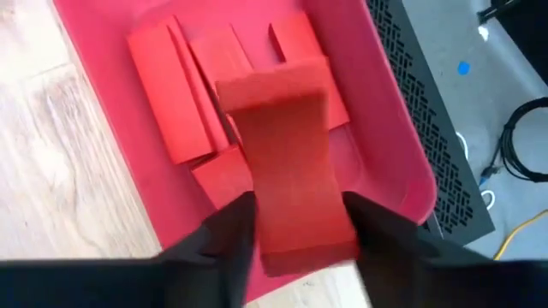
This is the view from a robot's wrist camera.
### Which of the point at 53,20 and the point at 272,233 is the camera farther from?
That would be the point at 53,20.

### Let me know the depth of the point at 315,15.
Approximately 17.1 cm.

### closest to cam between the point at 175,139 and the point at 485,62?
The nearer one is the point at 175,139.

### How far does the point at 40,126 lie from the point of view of this shot?
It's about 17.7 cm away.

### distance from camera to the point at 314,187?
It's 9.0 cm away.

### how far between the point at 175,139 and the point at 485,62
Close to 128.3 cm.

